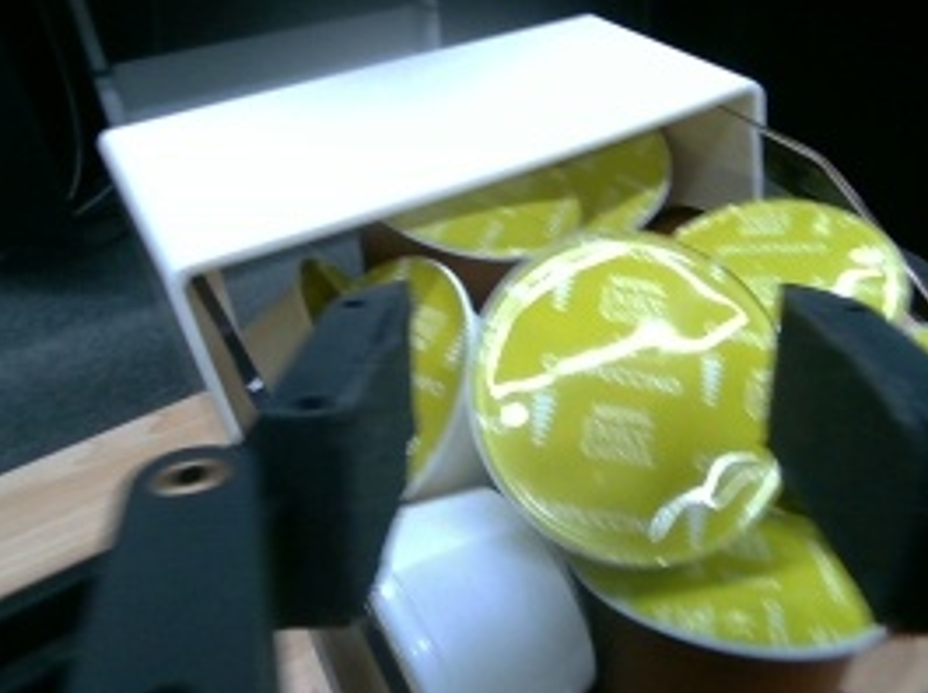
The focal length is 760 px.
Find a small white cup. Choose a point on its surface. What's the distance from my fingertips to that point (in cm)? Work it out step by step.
Where the fingertips would meet: pixel (583, 348), depth: about 11.4 cm
Small white cup: pixel (478, 614), depth: about 11.1 cm
Ahead = object depth - fingertip depth = 11.1 - 11.4 = -0.3 cm
Right of the fingertips: about -1.6 cm
Down from the fingertips: about 3.9 cm
Straight-line distance = sqrt(ahead^2 + right^2 + down^2) = sqrt((-0.3)^2 + (-1.6)^2 + 3.9^2) = 4.2 cm
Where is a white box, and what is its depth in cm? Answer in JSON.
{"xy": [253, 176], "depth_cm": 14.5}
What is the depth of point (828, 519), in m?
0.08
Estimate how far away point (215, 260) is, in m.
0.12
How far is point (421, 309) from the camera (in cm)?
14.5
